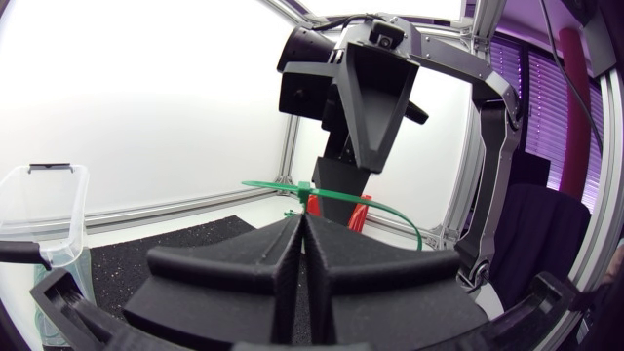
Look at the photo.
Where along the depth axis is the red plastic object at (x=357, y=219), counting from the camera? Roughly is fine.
~0.56 metres
